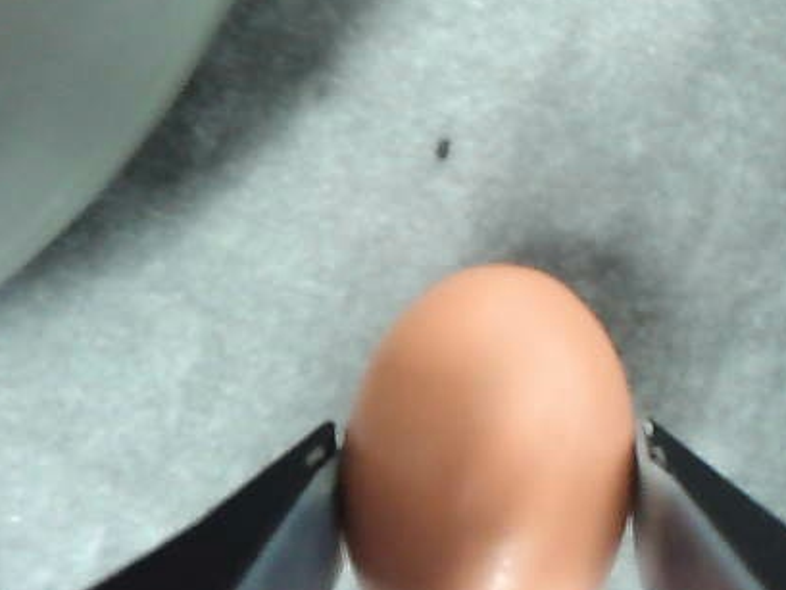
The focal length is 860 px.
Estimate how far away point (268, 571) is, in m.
0.094
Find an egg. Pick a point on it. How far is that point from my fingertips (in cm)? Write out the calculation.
Where the fingertips would meet: pixel (487, 445), depth ~ 13.4 cm
Egg: pixel (487, 458), depth ~ 10.7 cm
Forward = object depth - fingertip depth = 10.7 - 13.4 = -2.7 cm
Right of the fingertips ~ 0.0 cm
Down from the fingertips ~ -0.4 cm
Straight-line distance = sqrt(forward**2 + right**2 + down**2) = sqrt((-2.7)**2 + 0.0**2 + (-0.4)**2) = 2.7 cm
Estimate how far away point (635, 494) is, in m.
0.122
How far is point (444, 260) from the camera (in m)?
0.153
